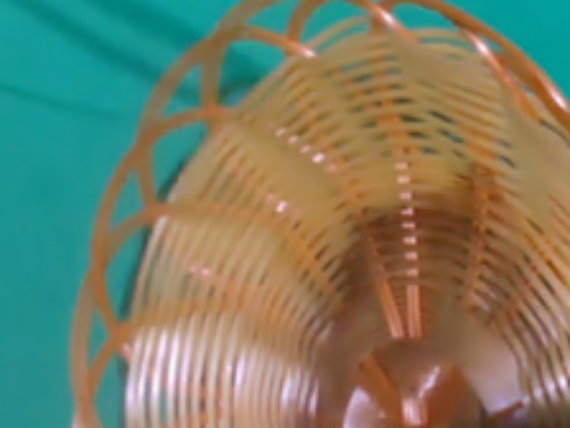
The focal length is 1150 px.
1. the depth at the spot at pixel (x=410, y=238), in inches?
About 8.9 inches from the camera.
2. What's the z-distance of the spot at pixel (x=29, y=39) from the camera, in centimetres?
Roughly 36.6 centimetres.
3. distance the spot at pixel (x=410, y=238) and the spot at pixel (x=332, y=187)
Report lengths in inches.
The distance is about 0.7 inches.
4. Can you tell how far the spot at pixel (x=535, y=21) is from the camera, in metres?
I'd estimate 0.332 metres.
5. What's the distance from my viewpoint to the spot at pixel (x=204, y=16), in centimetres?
Close to 35.3 centimetres.
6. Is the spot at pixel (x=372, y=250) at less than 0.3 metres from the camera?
Yes
